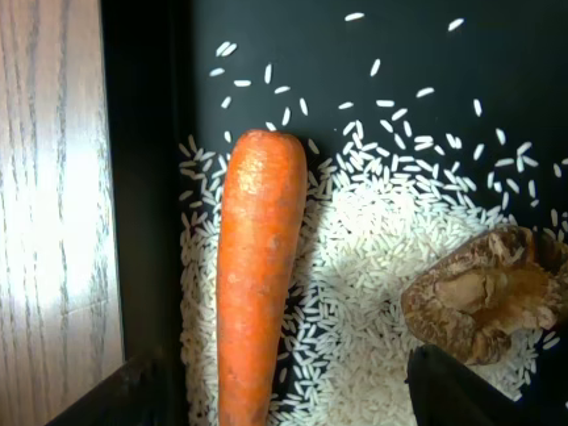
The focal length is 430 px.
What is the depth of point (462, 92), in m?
0.16
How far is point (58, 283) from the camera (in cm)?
18.0
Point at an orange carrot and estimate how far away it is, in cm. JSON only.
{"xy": [263, 208], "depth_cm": 14.1}
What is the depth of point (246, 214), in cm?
14.2
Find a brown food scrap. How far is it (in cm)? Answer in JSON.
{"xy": [500, 288], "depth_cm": 15.1}
